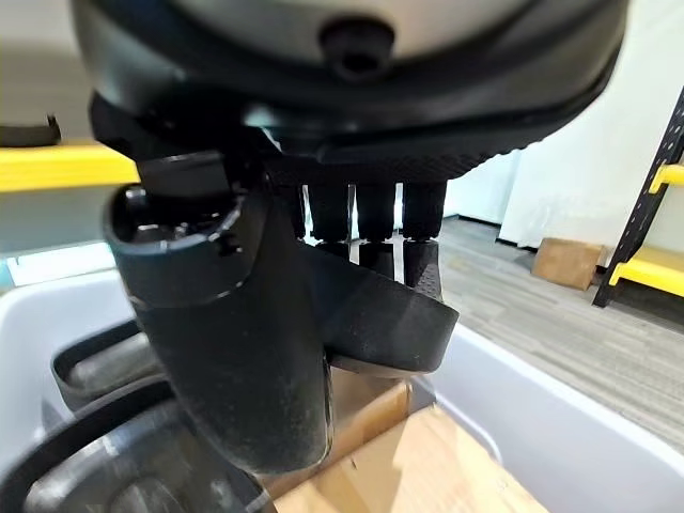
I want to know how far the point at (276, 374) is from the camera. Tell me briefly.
The camera is 7 cm from the point at (276, 374).
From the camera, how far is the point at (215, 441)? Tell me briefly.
It's 8 cm away.
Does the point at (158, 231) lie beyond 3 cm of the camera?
Yes.
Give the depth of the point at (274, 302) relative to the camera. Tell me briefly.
Looks like 7 cm.
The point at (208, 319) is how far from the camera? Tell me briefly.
About 6 cm from the camera.
